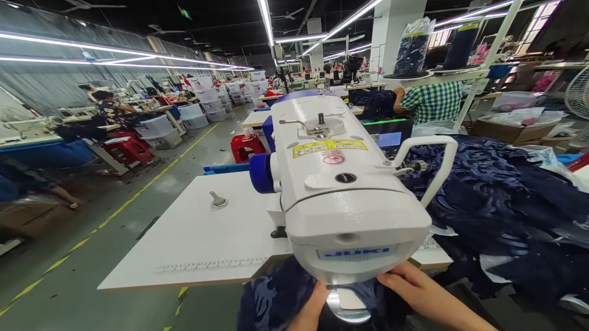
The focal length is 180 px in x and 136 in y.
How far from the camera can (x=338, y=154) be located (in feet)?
0.457

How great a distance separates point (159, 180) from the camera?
2.676 meters

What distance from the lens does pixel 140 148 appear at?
3.849 meters

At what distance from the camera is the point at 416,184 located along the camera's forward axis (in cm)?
42.2

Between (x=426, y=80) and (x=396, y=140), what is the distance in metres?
0.265

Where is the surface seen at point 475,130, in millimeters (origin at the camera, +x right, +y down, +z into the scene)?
(1789, -461, 1752)

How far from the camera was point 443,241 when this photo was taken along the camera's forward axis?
376 mm

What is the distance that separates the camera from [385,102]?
166.8cm

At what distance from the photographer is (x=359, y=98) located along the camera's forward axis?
172.2 cm

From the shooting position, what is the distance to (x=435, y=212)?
35.5 cm

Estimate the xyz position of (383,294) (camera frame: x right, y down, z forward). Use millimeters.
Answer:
(117, 223, 220)

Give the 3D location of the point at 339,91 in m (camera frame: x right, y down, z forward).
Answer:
(0.523, -1.119, 2.145)

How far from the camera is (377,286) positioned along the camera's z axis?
0.226 m

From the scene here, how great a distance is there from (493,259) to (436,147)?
13.49 inches
